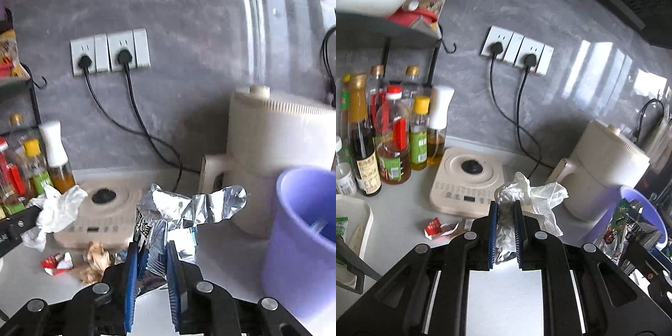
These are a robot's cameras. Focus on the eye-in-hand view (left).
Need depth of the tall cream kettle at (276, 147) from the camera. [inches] 11.6 in
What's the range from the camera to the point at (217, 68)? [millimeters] 450 mm
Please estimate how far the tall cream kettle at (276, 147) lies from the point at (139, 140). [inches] 12.8 in
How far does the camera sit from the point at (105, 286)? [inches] 2.8 in
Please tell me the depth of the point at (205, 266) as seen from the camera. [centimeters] 32.8 cm
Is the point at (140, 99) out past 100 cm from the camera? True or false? false
